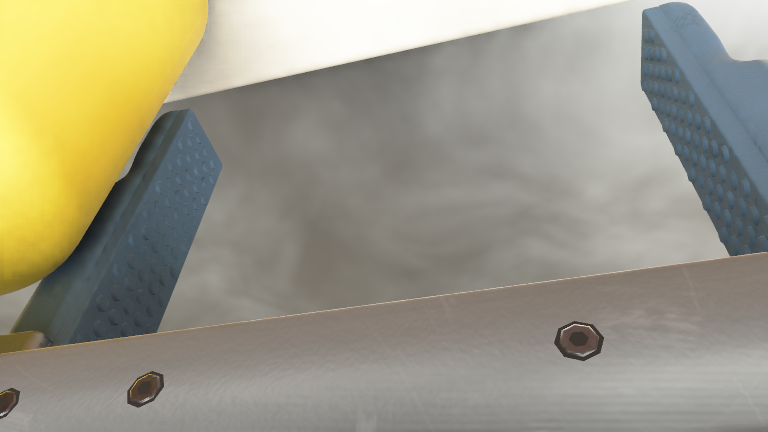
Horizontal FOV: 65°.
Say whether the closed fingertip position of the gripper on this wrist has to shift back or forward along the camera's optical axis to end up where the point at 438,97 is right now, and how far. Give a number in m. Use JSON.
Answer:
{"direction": "forward", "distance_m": 0.048}

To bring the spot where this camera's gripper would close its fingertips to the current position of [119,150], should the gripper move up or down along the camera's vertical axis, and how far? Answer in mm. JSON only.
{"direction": "down", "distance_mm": 17}

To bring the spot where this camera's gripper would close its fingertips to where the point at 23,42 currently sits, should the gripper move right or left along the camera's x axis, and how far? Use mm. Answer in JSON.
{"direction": "left", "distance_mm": 65}

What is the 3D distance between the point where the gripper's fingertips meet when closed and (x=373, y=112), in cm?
5.4

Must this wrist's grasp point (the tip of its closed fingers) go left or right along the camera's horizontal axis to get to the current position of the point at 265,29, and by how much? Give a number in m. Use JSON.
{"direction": "left", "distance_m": 0.040}

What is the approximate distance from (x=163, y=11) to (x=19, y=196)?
6.2 cm

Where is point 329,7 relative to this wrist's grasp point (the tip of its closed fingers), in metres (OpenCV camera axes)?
(-0.021, -0.028, 0.016)

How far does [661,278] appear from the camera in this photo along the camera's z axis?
0.212ft

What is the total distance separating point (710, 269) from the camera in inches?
2.51

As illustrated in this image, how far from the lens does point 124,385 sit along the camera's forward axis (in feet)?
0.24

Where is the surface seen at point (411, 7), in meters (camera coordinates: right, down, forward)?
(0.008, -0.058, 0.167)

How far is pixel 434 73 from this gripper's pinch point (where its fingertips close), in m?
0.05

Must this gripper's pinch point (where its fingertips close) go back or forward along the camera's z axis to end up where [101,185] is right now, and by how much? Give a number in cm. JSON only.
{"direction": "back", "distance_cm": 3.9}

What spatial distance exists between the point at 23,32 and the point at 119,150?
0.03m

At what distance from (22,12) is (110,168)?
0.098ft

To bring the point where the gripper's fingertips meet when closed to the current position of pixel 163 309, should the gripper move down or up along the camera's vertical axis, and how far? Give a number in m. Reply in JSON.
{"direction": "down", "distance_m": 0.051}

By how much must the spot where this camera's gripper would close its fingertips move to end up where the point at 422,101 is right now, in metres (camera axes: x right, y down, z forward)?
(0.007, -0.008, 0.049)

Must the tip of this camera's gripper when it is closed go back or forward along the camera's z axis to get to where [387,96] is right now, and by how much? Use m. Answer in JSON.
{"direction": "forward", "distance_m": 0.048}

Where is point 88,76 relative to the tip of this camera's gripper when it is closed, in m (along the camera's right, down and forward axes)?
(-0.059, 0.005, -0.043)

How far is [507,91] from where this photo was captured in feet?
0.64
